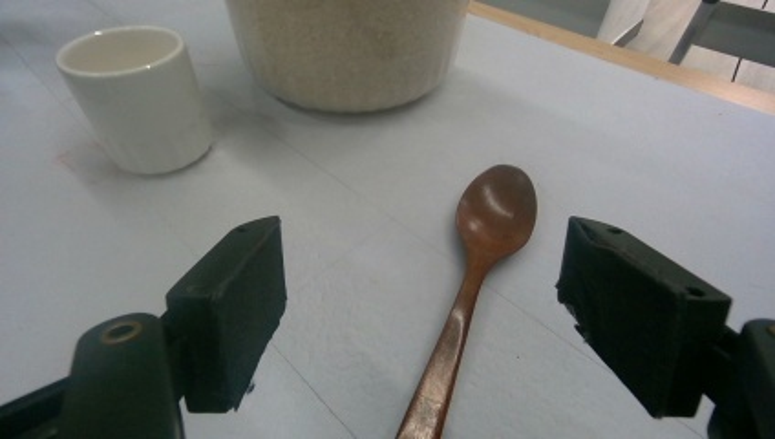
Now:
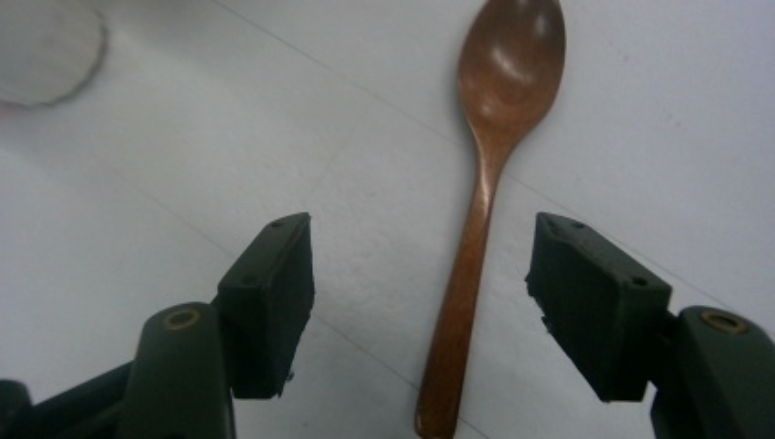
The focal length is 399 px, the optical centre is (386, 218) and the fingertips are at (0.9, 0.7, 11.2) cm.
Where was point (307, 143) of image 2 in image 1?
[331, 237]
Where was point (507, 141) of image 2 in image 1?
[491, 256]
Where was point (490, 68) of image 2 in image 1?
[481, 202]
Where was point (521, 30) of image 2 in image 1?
[507, 184]
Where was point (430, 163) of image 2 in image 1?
[427, 267]
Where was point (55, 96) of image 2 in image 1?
[156, 170]
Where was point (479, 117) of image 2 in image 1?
[470, 233]
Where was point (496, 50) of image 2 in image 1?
[486, 191]
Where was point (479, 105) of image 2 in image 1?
[470, 222]
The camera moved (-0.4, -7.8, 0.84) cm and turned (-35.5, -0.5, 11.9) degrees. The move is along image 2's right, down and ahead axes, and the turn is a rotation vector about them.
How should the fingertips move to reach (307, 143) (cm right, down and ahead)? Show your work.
Same point in image 1: (331, 237)
Lens distortion: small
With the camera's turn undone = (331, 237) rotated by (35.5, 0.5, -11.9) degrees = (302, -22)
Parallax in y = -22 − 143 = -165 px
Pixels from centre = -22 − 218 = -240 px
Depth = (focal length × move down − pixels from centre × move ahead) / parallax = (399 × (-7.8) − (-240) × 0.84) / (-165) = (-3112.2 − (-201.6)) / (-165) = -2910.6 / (-165) = 17.6 cm
Right of the camera = (x − centre x) × depth / focal length = (307 − 386) × 17.6 / 399 = -3.5 cm
Down from the camera = (y − centre y) × depth / focal length = (143 − 218) × 17.6 / 399 = -3.3 cm
From the fingertips = (right, down, depth) − fingertips = (-3.5, -3.3, 17.6) − (0.9, 0.7, 11.2) = (-4.4, -4.0, 6.4) cm
Is that point where the fingertips would close? no
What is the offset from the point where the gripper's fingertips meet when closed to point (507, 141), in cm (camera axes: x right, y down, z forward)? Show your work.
Same point in image 1: (491, 256)
Lens distortion: small
With the camera's turn undone = (491, 256) rotated by (35.5, 0.5, -11.9) degrees = (490, -41)
Parallax in y = -41 − 141 = -182 px
Pixels from centre = -41 − 218 = -259 px
Depth = (focal length × move down − pixels from centre × move ahead) / parallax = (399 × (-7.8) − (-259) × 0.84) / (-182) = (-3112.2 − (-217.56)) / (-182) = -2894.64 / (-182) = 15.9 cm
Right of the camera = (x − centre x) × depth / focal length = (507 − 386) × 15.9 / 399 = 4.8 cm
Down from the camera = (y − centre y) × depth / focal length = (141 − 218) × 15.9 / 399 = -3.1 cm
From the fingertips = (right, down, depth) − fingertips = (4.8, -3.1, 15.9) − (0.9, 0.7, 11.2) = (3.9, -3.8, 4.7) cm
Is that point where the fingertips would close? no
